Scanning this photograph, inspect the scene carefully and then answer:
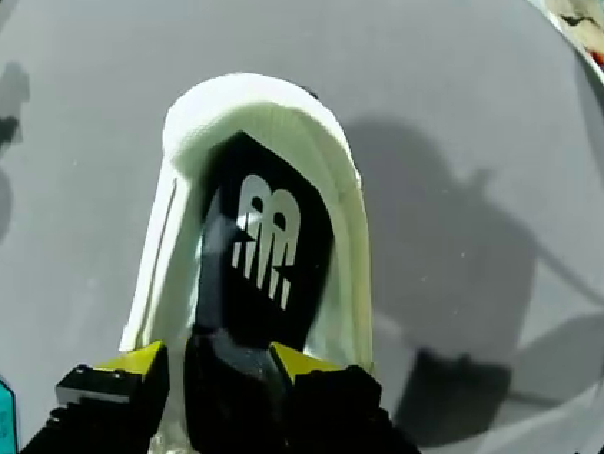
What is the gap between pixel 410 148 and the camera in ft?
0.605

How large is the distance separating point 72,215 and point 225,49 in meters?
0.163

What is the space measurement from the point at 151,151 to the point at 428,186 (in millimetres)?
182

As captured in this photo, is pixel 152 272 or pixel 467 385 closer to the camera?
pixel 152 272

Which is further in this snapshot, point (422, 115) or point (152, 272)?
point (422, 115)

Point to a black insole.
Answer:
[264,238]

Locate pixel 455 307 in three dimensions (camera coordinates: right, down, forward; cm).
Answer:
(11.1, 5.3, 18.8)

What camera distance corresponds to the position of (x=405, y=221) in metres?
0.185

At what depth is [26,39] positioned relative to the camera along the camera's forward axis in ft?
0.542

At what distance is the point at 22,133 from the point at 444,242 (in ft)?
1.128

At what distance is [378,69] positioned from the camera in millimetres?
183

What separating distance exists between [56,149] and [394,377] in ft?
0.994

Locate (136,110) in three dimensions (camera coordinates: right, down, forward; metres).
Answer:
(-0.109, -0.082, 0.175)

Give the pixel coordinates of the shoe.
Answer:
[256, 100]

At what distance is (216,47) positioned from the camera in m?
0.177

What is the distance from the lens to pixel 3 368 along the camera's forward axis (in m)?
0.169

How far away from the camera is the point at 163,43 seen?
175mm

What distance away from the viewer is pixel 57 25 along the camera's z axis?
0.168m
